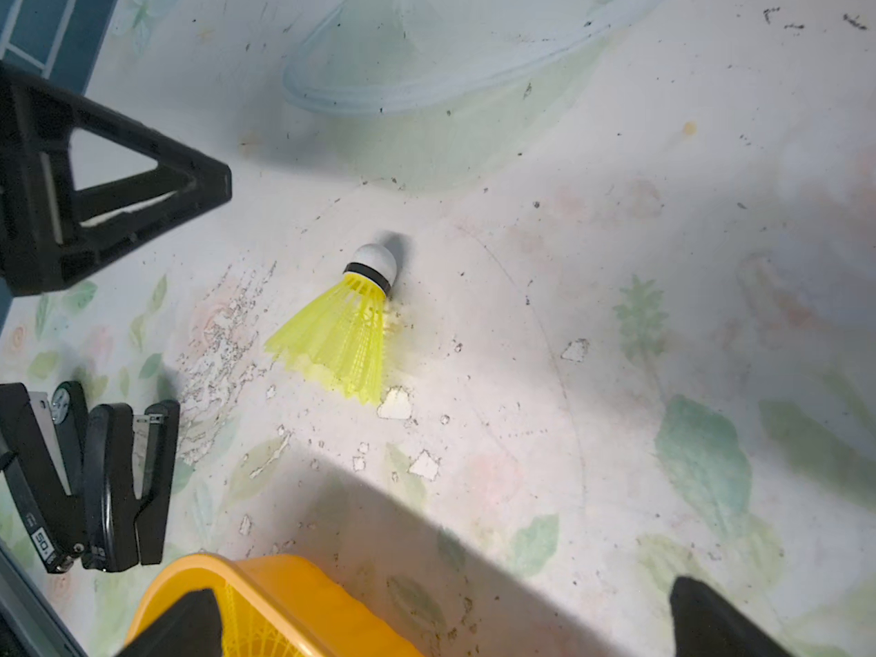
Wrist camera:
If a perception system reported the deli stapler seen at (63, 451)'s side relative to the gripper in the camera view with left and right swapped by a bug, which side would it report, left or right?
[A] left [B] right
[B]
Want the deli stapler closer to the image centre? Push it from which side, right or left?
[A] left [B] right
[A]
